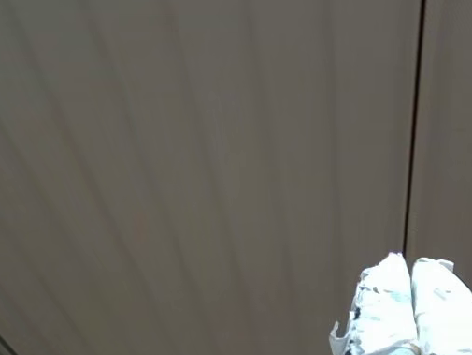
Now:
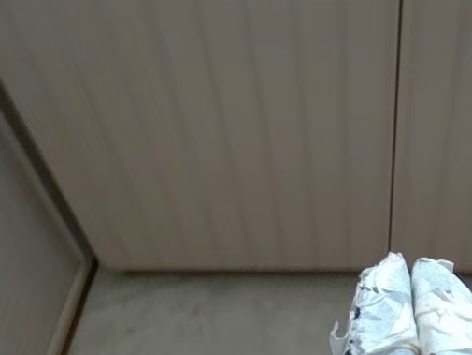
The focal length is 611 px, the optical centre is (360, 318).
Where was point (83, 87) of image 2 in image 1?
[10, 243]
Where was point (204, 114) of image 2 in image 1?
[164, 270]
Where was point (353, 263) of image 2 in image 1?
out of view
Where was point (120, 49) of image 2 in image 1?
[51, 207]
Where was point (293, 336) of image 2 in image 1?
out of view
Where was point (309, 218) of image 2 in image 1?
out of view
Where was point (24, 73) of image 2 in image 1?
out of view
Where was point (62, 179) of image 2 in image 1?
out of view
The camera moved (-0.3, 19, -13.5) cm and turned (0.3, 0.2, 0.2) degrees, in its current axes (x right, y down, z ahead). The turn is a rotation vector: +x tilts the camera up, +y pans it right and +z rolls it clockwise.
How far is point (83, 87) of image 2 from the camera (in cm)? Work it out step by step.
In image 1: (10, 243)
Lens distortion: small
Corrected for the turn = (10, 243) rotated by (-0.3, -0.2, -0.2) degrees = (7, 247)
Parallax in y = 247 - 87 = 160 px
Pixels from centre = 247 - 318 = -71 px
Depth = (focal length * move down - pixels from centre * move ahead) / parallax = (611 * 19 - (-71) * (-13.5)) / 160 = (11609 - 958.5) / 160 = 10650.5 / 160 = 66.6 cm
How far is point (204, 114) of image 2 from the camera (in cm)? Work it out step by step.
In image 1: (164, 270)
Lens distortion: small
Corrected for the turn = (164, 270) rotated by (-0.3, -0.2, -0.2) degrees = (162, 274)
Parallax in y = 274 - 114 = 160 px
Pixels from centre = 274 - 318 = -44 px
Depth = (focal length * move down - pixels from centre * move ahead) / parallax = (611 * 19 - (-44) * (-13.5)) / 160 = (11609 - 594) / 160 = 11015 / 160 = 68.8 cm
